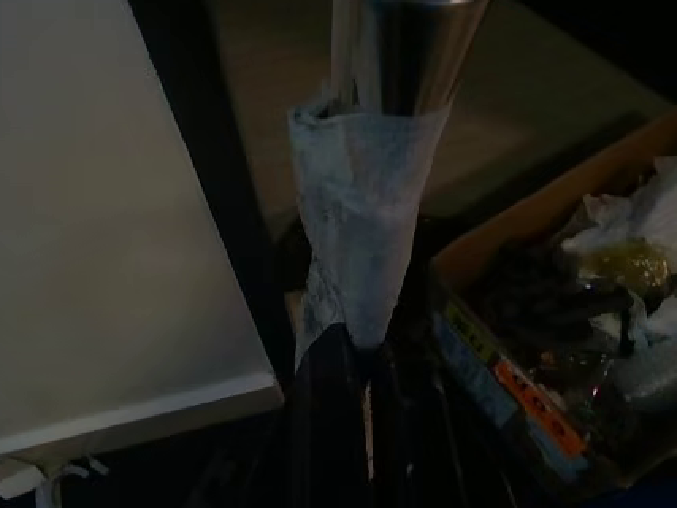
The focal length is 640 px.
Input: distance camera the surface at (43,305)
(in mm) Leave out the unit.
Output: 486
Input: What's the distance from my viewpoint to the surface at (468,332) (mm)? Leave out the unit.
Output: 687
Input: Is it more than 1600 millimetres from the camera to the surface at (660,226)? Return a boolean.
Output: False
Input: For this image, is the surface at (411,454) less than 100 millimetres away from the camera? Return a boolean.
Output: True
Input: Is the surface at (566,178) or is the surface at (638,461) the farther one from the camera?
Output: surface at (566,178)
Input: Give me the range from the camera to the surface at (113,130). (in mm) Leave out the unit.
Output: 367
